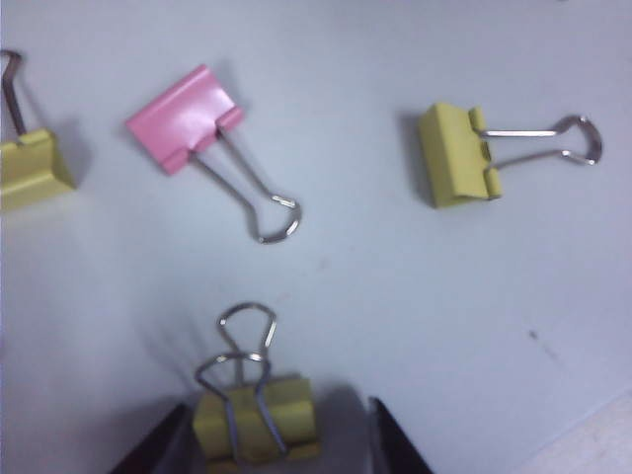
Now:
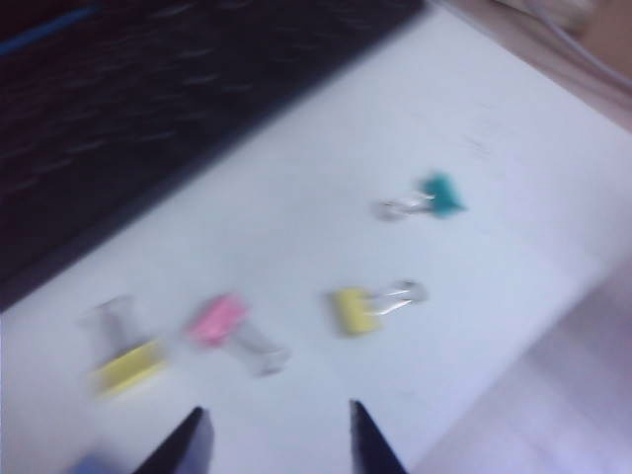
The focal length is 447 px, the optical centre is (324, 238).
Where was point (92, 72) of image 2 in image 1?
out of view
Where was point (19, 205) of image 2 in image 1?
out of view
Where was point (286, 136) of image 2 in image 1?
out of view
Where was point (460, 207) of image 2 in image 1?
out of view
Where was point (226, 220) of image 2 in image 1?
out of view
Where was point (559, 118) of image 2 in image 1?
out of view
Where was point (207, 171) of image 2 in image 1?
out of view
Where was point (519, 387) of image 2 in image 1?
out of view
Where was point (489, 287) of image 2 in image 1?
out of view
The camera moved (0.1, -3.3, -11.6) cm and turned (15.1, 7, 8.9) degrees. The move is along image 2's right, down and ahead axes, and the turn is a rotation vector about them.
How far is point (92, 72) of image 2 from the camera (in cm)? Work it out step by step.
Match in image 1: out of view, so can't triangulate
Estimated depth ≈ 25.8 cm
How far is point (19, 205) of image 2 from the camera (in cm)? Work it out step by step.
Match in image 1: out of view, so can't triangulate
Estimated depth ≈ 22.4 cm
